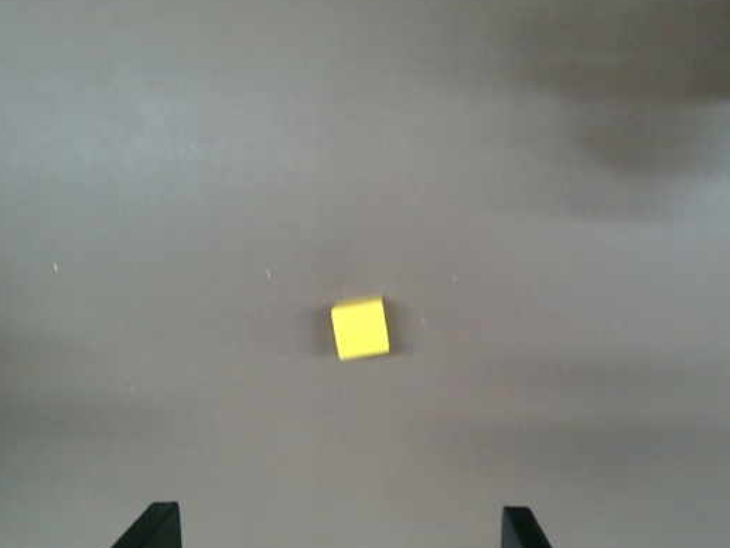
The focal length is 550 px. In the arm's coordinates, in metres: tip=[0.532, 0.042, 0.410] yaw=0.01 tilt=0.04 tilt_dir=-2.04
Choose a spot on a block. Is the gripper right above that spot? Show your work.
Block: pixel (358, 329)
Going straight down, the gripper lands at: (373, 327)
Error right in the picture: about -0.015 m
Error up in the picture: about -0.002 m
Picture right, in the arm's axes = (cos(yaw), sin(yaw)) = (cos(0.01), sin(0.01)) = (1.000, 0.010)
Picture up, in the arm's axes = (-sin(yaw), cos(yaw)) = (-0.010, 1.000)
Move = error right * picture right + error up * picture up = -0.015 * (1.000, 0.010) + (-0.002) * (-0.010, 1.000) = (-0.015, -0.002) m
Goal = tip + move = (0.532, 0.042) + (-0.015, -0.002) = (0.517, 0.040) m
Length of the move = sqrt((-0.015)^2 + (-0.002)^2) = 0.015 m
Lined up (within 0.02 m)? 0.015 < 0.02, so yes
